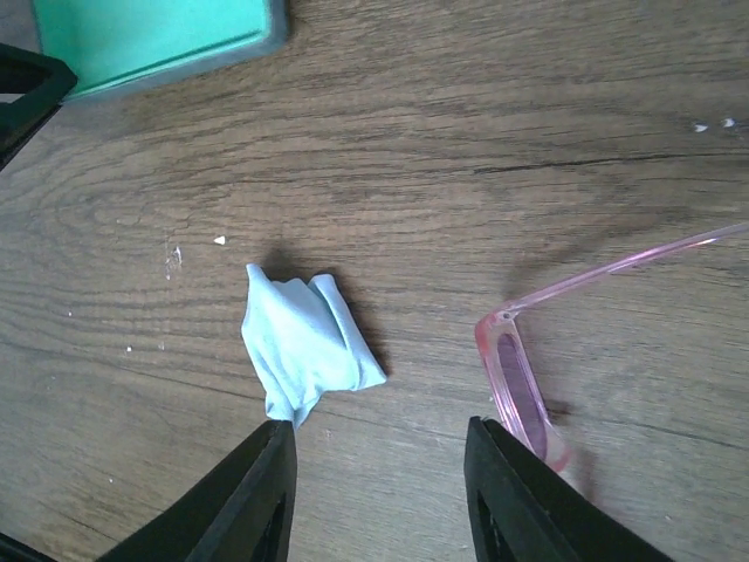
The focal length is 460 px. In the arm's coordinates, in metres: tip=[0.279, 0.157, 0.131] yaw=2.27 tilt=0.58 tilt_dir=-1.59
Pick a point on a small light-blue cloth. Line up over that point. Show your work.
Small light-blue cloth: pixel (308, 350)
Going straight down, the gripper lands at: (494, 346)
Offset right in the image ≈ -0.091 m
Offset up in the image ≈ -0.011 m
Image right, in the arm's axes = (cos(yaw), sin(yaw)) = (cos(2.27), sin(2.27)) = (-0.644, 0.765)
Image up, in the arm's axes = (-sin(yaw), cos(yaw)) = (-0.765, -0.644)
Move = offset right · image right + offset up · image up = -0.091 · (-0.644, 0.765) + (-0.011) · (-0.765, -0.644) = (0.067, -0.063) m
Goal = tip + move = (0.279, 0.157) + (0.067, -0.063) = (0.346, 0.094) m
Distance to move = √(0.067² + (-0.063)²) = 0.092 m
Lined up to begin with (within 0.02 m)? 0.092 ≥ 0.02, so no
